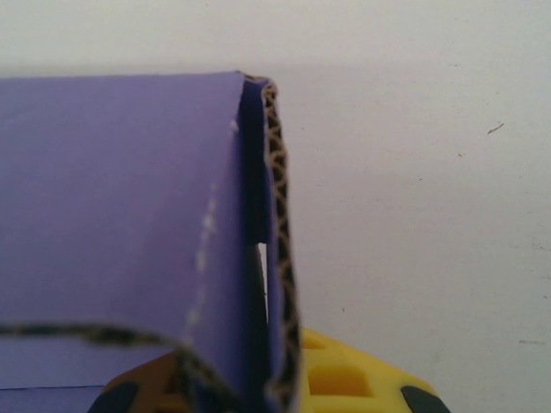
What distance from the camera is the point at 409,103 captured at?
0.145 meters

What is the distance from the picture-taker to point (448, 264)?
12.7 cm

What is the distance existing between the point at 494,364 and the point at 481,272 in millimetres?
29

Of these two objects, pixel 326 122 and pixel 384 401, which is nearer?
pixel 384 401

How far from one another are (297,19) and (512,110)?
0.093 m

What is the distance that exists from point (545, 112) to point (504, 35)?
37 mm

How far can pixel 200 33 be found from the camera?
15.3 centimetres

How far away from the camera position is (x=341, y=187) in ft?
0.443

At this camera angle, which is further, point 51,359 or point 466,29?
point 466,29

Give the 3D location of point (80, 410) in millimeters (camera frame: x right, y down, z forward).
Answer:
(-60, 63, 114)

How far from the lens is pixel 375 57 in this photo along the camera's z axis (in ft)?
0.494

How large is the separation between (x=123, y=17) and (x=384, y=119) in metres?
0.116

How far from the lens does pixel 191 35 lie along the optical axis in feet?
0.501

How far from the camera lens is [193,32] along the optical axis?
153 mm

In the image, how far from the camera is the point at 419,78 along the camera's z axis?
0.486 feet

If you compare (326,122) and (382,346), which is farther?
(326,122)

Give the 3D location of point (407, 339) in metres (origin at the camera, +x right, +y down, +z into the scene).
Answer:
(0.043, 0.043, 0.121)

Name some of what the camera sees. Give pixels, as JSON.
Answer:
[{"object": "folded paper box", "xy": [89, 208]}]
